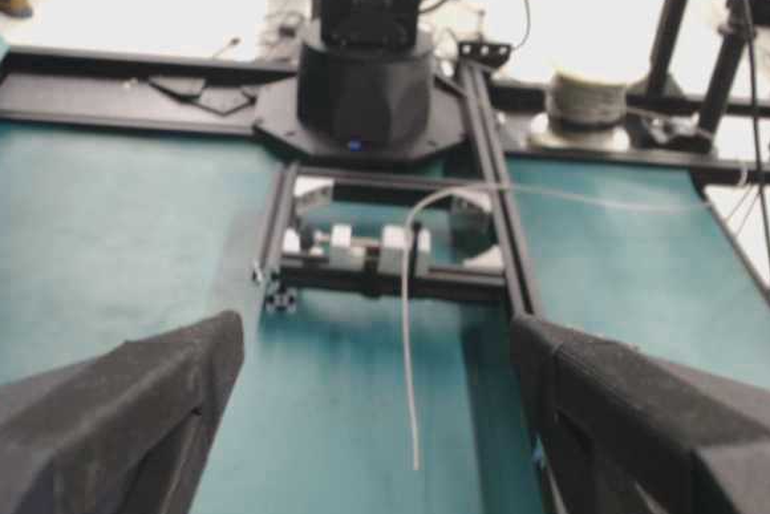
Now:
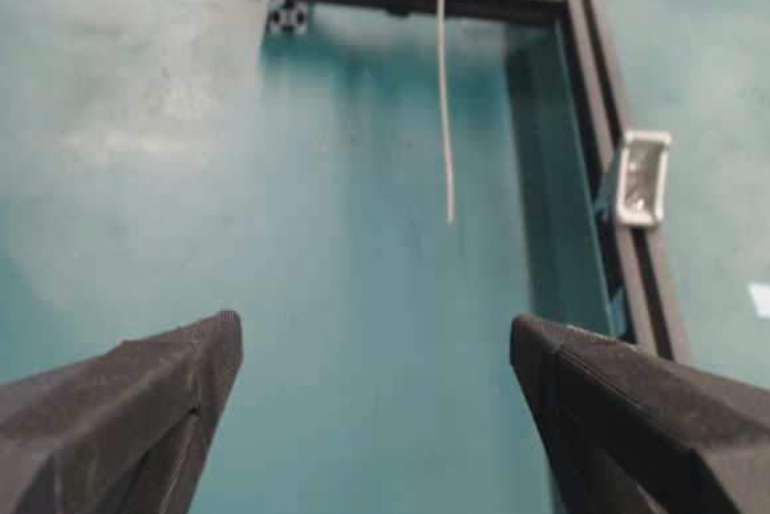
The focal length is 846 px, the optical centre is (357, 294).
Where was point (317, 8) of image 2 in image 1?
[306, 293]
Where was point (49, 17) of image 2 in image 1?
[83, 300]
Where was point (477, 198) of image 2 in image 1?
[438, 450]
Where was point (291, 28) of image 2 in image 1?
[283, 308]
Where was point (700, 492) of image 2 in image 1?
on the gripper
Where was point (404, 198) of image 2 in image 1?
[376, 450]
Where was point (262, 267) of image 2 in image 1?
[256, 511]
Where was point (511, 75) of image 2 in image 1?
[466, 346]
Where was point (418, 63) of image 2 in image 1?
[388, 336]
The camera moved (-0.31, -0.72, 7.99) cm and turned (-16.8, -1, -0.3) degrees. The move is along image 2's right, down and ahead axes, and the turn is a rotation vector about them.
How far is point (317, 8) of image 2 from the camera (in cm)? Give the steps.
In image 1: (306, 293)
Lens distortion: small
With the camera's turn undone = (306, 293) rotated by (16.8, 1, 0.3) degrees = (320, 37)
Shift in y = 37 - 8 = 29 px
Pixels from centre = 37 - 294 = -257 px
Depth = (focal length * move down - pixels from centre * move ahead) / shift = (846 * (-0.72) - (-257) * 7.99) / 29 = (-609.12 - (-2053.43)) / 29 = 1444.31 / 29 = 49.8 cm
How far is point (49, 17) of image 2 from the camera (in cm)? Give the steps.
In image 1: (83, 300)
Lens distortion: small
With the camera's turn undone = (83, 300) rotated by (16.8, 1, 0.3) degrees = (89, 44)
Shift in x = 89 - 49 = 40 px
Pixels from centre = 89 - 357 = -268 px
Depth = (focal length * move right - pixels from centre * move ahead) / shift = (846 * (-0.31) - (-268) * 7.99) / 40 = (-262.26 - (-2141.32)) / 40 = 1879.06 / 40 = 47.0 cm
